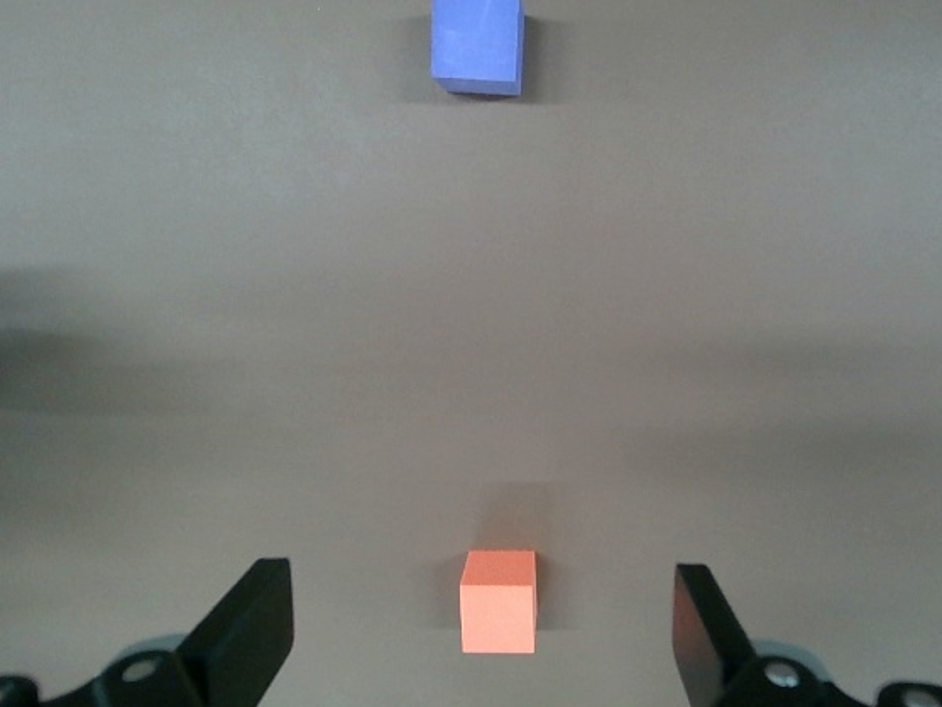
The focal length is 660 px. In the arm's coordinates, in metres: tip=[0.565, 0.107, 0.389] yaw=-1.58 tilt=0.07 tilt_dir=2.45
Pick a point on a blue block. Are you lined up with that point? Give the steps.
Blue block: pixel (477, 43)
Where the gripper would land: (536, 328)
Error right in the image ~ -0.037 m
Error up in the image ~ 0.210 m
Image right, in the arm's axes = (cos(yaw), sin(yaw)) = (cos(-1.58), sin(-1.58)) = (-0.009, -1.000)
Image up, in the arm's axes = (-sin(yaw), cos(yaw)) = (1.000, -0.009)
Move = error right * image right + error up * image up = -0.037 * (-0.009, -1.000) + 0.210 * (1.000, -0.009) = (0.210, 0.035) m
Goal = tip + move = (0.565, 0.107) + (0.210, 0.035) = (0.775, 0.142) m
Distance to move = sqrt(0.210**2 + 0.035**2) = 0.213 m
Lined up (within 0.02 m)? 0.213 >= 0.02, so no
